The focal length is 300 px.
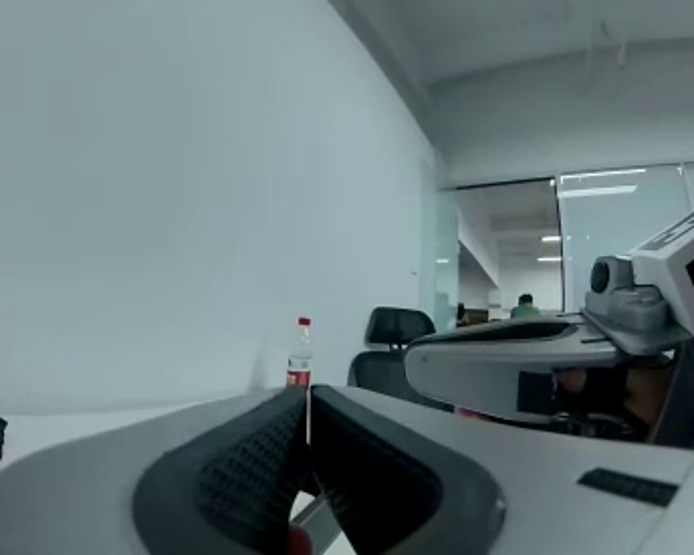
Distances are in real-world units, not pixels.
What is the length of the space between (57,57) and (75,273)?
424 millimetres

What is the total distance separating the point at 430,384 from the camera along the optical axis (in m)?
0.154

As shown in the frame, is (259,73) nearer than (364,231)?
Yes

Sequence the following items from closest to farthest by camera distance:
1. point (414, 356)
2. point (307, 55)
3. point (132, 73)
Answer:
point (414, 356) → point (132, 73) → point (307, 55)

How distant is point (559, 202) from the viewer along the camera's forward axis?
2231mm

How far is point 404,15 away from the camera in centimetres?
196.4

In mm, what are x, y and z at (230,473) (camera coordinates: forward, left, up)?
(66, 27, -49)

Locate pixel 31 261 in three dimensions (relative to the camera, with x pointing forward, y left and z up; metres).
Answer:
(0.357, 0.527, 0.010)

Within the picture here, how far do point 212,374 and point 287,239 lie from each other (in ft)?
1.454

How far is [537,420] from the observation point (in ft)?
0.401

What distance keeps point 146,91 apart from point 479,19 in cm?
272.4

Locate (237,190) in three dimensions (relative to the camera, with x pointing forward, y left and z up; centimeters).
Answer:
(73.5, 28.4, 22.4)

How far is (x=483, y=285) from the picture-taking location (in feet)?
14.348

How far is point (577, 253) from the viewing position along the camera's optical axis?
7.072 ft

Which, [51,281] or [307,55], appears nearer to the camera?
[51,281]

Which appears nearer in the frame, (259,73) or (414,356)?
(414,356)

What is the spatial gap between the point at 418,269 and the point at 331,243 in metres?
1.016

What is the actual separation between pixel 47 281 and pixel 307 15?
1276mm

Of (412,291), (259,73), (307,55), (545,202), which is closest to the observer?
(259,73)

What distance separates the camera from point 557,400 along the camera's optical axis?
0.116m

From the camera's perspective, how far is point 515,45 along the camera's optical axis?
212.1 centimetres

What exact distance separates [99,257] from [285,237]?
1.724ft

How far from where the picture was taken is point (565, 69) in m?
2.150
